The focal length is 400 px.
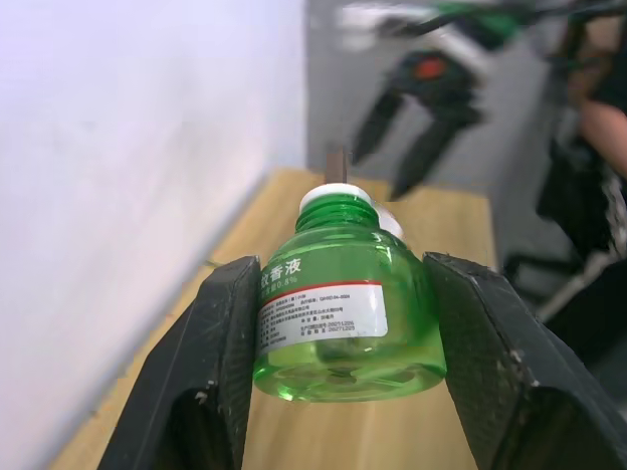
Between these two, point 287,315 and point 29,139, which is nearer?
point 287,315

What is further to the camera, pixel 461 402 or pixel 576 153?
pixel 576 153

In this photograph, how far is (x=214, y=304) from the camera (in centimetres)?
7.4

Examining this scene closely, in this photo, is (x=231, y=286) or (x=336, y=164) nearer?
(x=231, y=286)

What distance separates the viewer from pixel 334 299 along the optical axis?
0.077 metres

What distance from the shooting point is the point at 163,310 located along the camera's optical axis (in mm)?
375

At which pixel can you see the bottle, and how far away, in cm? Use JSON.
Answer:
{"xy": [341, 325], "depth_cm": 7.4}

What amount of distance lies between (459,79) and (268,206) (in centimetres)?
28.4

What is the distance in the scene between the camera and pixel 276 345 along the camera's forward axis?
78mm

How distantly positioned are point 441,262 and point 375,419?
8.44 inches

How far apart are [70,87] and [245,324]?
0.251 m

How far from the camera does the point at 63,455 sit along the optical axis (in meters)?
0.265

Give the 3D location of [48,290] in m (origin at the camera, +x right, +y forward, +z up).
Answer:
(-0.173, 0.255, -0.036)

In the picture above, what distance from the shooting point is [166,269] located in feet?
1.250

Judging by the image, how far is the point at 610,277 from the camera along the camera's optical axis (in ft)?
2.481

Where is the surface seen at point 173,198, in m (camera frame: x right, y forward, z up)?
(-0.135, 0.379, 0.035)

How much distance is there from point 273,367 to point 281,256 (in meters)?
0.025

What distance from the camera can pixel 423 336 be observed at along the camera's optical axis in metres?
0.080
